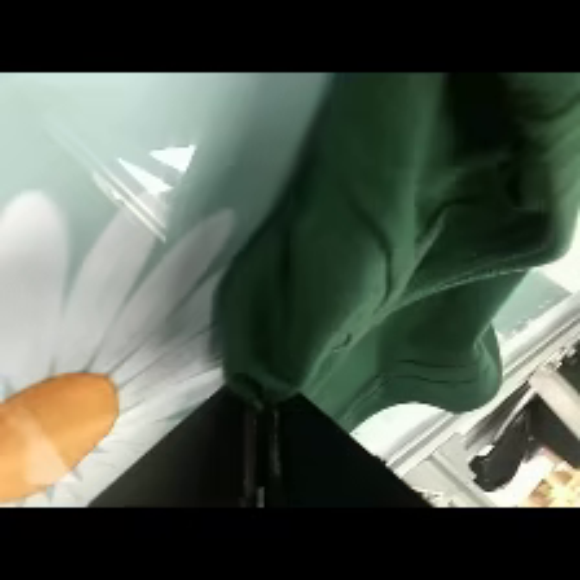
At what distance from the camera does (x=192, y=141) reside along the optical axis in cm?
11.0

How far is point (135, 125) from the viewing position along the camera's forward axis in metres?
0.101

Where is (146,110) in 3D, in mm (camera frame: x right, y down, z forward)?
(-20, -31, 100)

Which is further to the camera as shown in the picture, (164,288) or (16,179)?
(164,288)

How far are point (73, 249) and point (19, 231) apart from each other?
0.037ft

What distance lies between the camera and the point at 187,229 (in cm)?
12.4

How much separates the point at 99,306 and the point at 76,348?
1.0 cm

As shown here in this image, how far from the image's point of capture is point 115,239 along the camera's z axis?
11.3 centimetres

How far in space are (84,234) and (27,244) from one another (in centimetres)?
1.0

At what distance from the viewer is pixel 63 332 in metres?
0.120

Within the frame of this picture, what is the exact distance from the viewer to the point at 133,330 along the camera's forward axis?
13.3 centimetres

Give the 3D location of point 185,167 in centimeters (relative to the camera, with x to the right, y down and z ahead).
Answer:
(-1.5, -2.4, 11.3)

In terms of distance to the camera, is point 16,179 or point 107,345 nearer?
point 16,179

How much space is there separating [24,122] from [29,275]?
0.028 meters

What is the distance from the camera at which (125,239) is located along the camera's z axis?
0.114 m

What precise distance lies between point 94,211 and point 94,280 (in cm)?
1.6

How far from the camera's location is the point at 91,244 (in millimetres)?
111

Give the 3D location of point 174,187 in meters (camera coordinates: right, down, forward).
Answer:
(-0.018, -0.021, 0.115)

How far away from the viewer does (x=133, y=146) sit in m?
0.103
